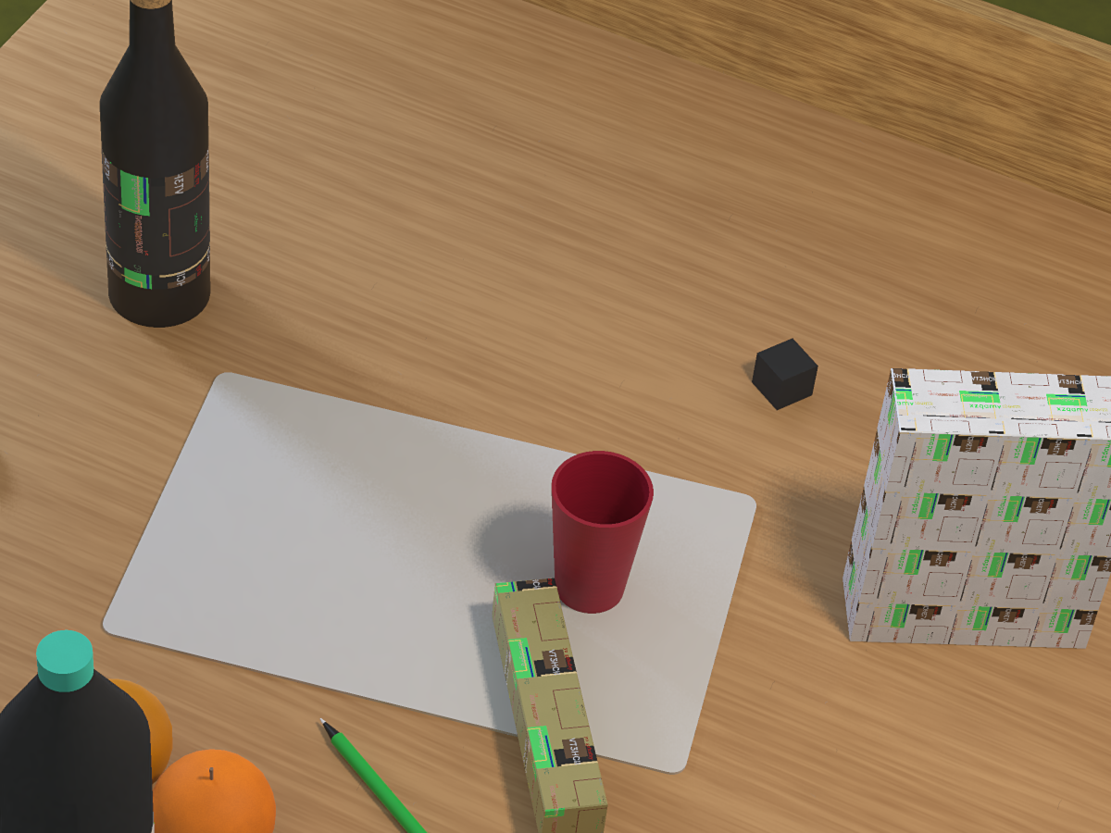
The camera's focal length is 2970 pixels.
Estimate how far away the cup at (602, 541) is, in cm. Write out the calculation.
Real size ≈ 11.5 cm
Opposite edges: (602, 451), (602, 612)
Size in the image = 612 - 451 = 161 px
Distance from the camera = focal length * real size / size in the image = 2970 * 11.5 / 161 = 212.1 cm
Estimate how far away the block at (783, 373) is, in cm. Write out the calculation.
Real size ≈ 4.7 cm
Opposite edges: (755, 386), (813, 361)
Size in the image = sqrt((813 - 755)^2 + (386 - 361)^2) = 63 px
Distance from the camera = focal length * real size / size in the image = 2970 * 4.7 / 63 = 221.6 cm
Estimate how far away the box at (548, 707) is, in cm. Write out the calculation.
Real size ≈ 4.7 cm
Opposite edges: (513, 715), (583, 700)
Size in the image = sqrt((583 - 513)^2 + (715 - 700)^2) = 72 px
Distance from the camera = focal length * real size / size in the image = 2970 * 4.7 / 72 = 193.9 cm
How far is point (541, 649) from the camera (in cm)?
196.7
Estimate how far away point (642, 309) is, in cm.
224.7
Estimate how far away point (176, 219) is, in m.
2.12
